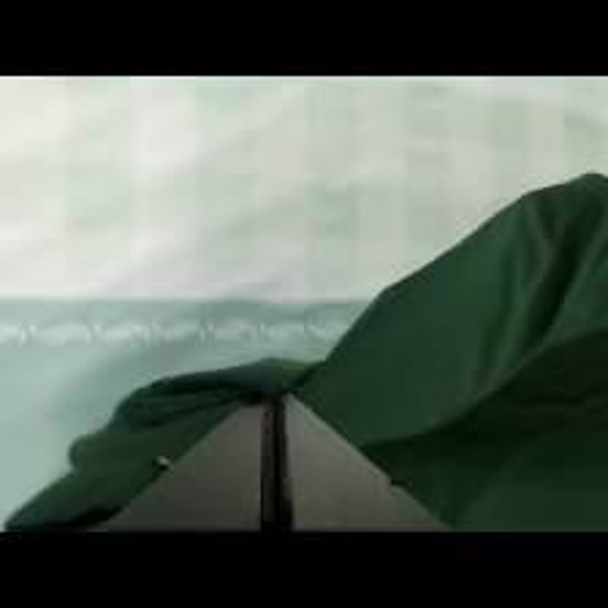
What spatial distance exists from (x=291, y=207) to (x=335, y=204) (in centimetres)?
3.3

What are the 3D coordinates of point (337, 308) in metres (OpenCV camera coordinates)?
(0.037, -0.004, 0.442)

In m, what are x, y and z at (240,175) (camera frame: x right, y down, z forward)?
(-0.027, -0.089, 0.417)

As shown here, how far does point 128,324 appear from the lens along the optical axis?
1.260 ft

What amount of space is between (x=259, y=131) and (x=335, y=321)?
0.443 ft

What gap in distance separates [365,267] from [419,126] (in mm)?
115

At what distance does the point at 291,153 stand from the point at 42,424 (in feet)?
0.754

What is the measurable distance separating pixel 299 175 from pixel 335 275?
0.071m

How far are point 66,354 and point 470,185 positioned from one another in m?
0.315

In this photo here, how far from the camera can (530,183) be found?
1.693 ft

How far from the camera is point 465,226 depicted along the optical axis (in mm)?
489

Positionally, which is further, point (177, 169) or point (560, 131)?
point (560, 131)

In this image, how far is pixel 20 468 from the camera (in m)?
0.356

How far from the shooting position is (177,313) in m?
0.396

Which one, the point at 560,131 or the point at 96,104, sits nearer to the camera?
the point at 96,104

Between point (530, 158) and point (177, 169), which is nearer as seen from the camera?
point (177, 169)

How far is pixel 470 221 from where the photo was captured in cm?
49.1

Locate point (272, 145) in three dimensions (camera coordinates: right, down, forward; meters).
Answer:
(-0.007, -0.111, 0.428)

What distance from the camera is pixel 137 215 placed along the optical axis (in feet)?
1.278

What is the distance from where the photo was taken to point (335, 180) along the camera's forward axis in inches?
17.54

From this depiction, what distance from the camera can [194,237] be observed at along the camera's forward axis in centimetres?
40.3
